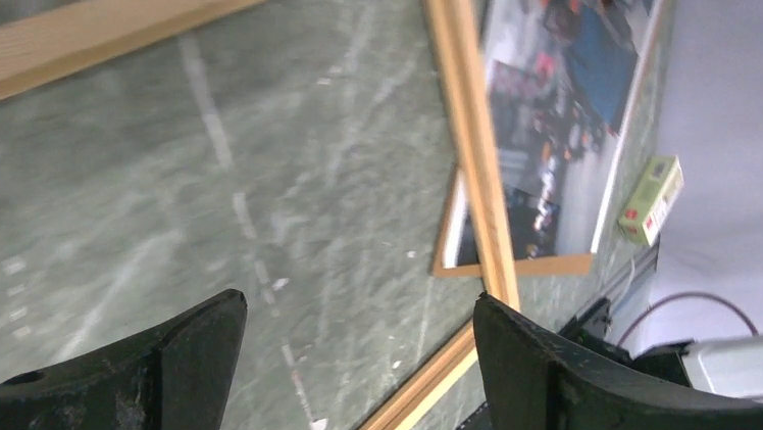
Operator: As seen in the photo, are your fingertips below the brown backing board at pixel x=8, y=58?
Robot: Yes.
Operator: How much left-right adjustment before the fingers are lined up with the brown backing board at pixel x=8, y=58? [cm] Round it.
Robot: Left 13 centimeters.
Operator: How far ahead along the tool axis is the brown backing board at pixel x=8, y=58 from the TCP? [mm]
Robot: 75 millimeters.
